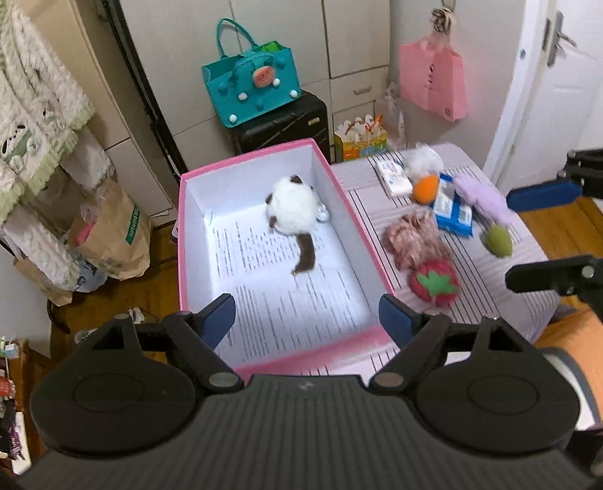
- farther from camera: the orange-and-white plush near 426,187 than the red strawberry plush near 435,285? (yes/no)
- yes
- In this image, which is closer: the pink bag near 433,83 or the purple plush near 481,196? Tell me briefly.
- It's the purple plush.
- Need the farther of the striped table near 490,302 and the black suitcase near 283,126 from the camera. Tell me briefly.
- The black suitcase is further.
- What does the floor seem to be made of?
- It seems to be made of wood or a wood-look material.
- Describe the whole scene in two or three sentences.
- A black gripper is held over a table with a striped cover in a cluttered room. On the table is an open box holding a plush toy, with more soft items and small packages beside it. Bags, a dark suitcase, pale cabinets and hanging clothes or fabric fill the background.
